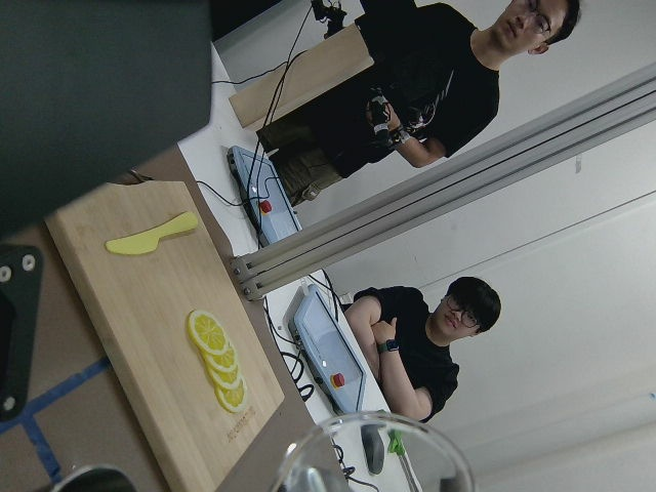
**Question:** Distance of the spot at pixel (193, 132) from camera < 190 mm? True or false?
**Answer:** true

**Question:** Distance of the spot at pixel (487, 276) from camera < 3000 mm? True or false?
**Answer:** true

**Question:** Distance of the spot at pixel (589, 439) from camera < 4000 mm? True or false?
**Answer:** true

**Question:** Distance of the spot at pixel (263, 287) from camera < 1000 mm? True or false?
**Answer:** true

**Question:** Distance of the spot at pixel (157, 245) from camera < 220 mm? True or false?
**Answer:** false

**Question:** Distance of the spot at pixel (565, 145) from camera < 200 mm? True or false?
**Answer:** false

